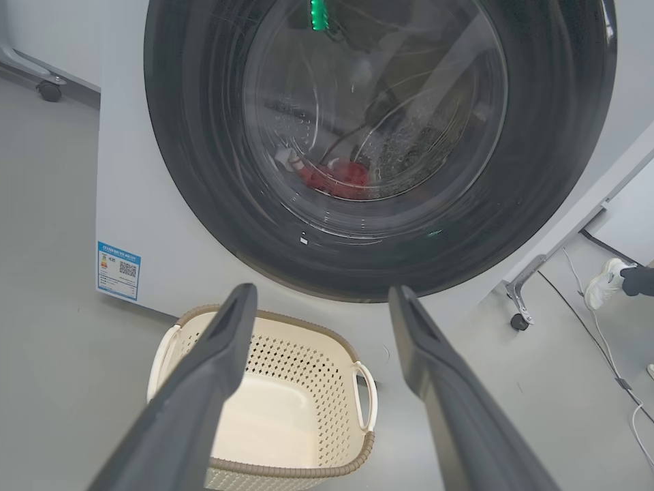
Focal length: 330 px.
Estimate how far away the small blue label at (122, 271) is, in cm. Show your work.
Actual span ≈ 6.5 cm
Edge pixels: (97, 269), (139, 273)
Span in the image = √((139 - 97)² + (273 - 269)²) = 42 px
Distance = focal length × actual span / span in the image = 330 × 6.5 / 42 = 51.1 cm
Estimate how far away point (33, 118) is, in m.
0.823
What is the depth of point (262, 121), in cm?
40.3
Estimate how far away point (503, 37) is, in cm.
31.4
